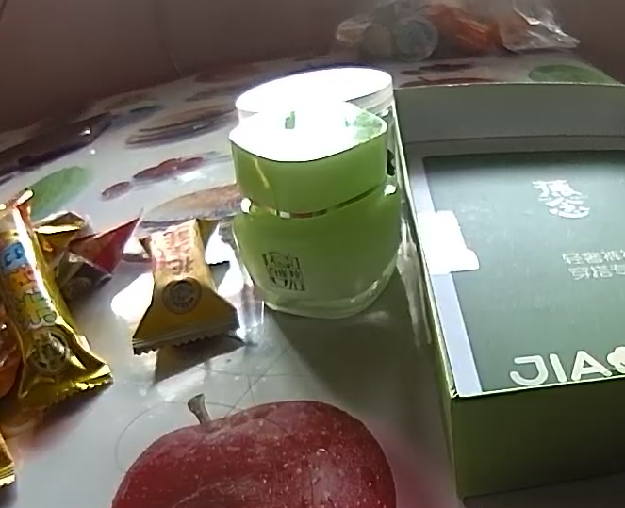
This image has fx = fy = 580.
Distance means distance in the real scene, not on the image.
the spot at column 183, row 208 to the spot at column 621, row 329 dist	23.4 cm
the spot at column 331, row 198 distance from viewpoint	18.1 cm
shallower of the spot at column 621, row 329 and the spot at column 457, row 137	the spot at column 621, row 329
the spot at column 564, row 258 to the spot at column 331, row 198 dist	9.6 cm
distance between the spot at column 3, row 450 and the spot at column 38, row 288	6.8 cm
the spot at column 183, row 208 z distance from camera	32.0 cm
